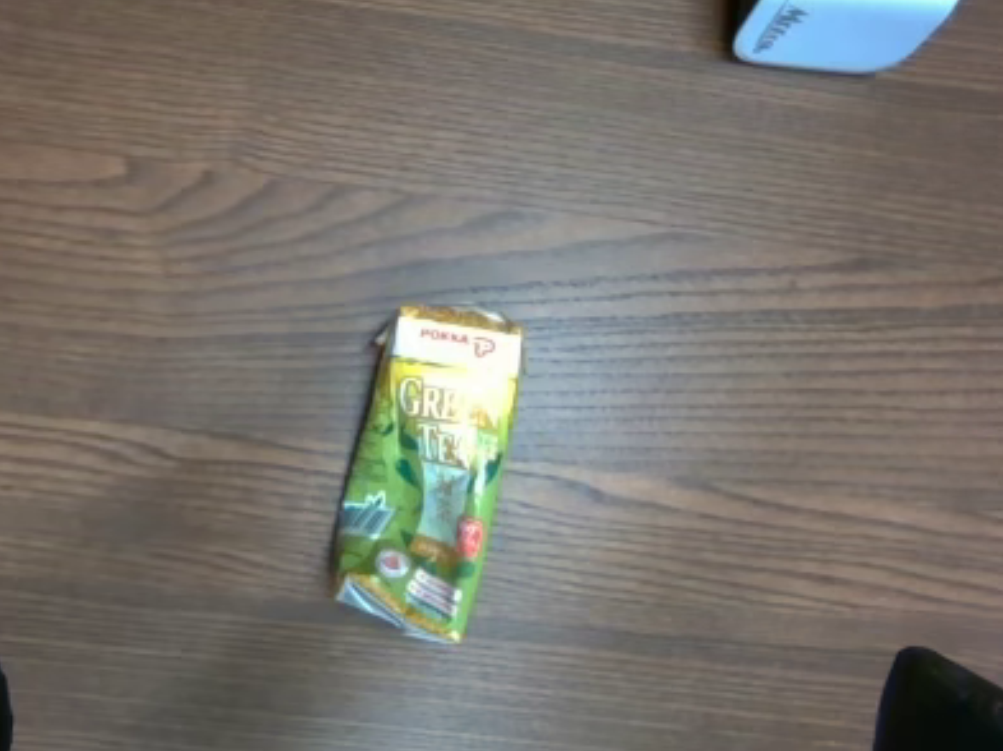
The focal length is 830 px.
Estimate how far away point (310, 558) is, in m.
0.38
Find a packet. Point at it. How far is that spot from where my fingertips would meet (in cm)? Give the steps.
Where the fingertips would meet: pixel (421, 695), depth ≈ 9.5 cm
Packet: pixel (430, 461), depth ≈ 33.9 cm
Ahead = object depth − fingertip depth = 33.9 − 9.5 = 24.4 cm
Right of the fingertips ≈ 0.1 cm
Down from the fingertips ≈ -1.0 cm
Total distance = √(ahead² + right² + down²) = √(24.4² + 0.1² + (-1.0)²) = 24.4 cm
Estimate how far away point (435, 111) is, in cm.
39.8
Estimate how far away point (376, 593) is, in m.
0.34
